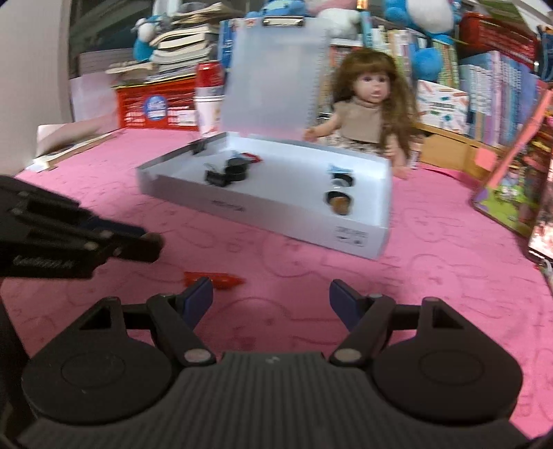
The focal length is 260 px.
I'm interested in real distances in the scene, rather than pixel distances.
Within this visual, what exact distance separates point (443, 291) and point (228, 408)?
8.60 inches

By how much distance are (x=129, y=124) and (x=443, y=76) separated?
2.986 feet

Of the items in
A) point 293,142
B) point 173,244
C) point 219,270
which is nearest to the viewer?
point 219,270

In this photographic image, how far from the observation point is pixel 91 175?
0.366m

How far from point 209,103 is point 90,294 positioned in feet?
1.593

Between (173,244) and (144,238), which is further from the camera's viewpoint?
(173,244)

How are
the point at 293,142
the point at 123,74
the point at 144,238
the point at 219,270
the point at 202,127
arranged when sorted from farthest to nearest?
the point at 123,74 > the point at 202,127 > the point at 293,142 > the point at 219,270 > the point at 144,238

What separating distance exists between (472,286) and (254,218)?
0.751 ft

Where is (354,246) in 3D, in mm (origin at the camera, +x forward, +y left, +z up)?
(219, -72, -23)

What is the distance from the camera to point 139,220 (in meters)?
0.256

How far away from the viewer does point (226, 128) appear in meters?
0.548

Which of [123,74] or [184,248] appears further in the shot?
[123,74]

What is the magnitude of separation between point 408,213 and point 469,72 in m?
0.403

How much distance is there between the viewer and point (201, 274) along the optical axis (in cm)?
18.7

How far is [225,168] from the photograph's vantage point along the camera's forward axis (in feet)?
1.159

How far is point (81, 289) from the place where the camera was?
0.165 m

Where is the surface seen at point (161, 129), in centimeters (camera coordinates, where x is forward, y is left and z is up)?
(66.0, 32.2, 26.2)

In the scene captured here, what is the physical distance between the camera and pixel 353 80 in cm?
40.0

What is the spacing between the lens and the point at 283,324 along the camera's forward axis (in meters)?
0.163

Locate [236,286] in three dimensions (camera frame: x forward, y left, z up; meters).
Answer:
(0.189, 0.028, -0.050)

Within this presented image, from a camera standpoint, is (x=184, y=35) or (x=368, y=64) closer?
(x=368, y=64)

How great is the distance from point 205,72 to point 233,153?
0.741ft

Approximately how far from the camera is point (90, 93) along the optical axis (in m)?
0.578
